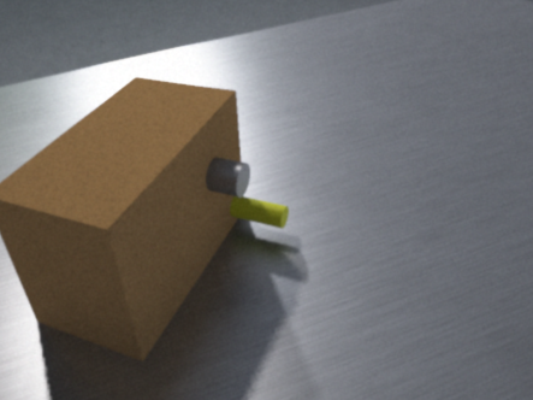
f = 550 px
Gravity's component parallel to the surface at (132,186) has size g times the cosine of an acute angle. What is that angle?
About 90°
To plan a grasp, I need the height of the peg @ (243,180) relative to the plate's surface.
About 0.016 m
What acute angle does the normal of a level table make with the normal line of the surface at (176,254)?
About 90°
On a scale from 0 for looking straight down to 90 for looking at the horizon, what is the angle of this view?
About 52°
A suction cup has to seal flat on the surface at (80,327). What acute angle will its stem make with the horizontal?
About 0°
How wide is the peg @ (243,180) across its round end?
About 0.017 m
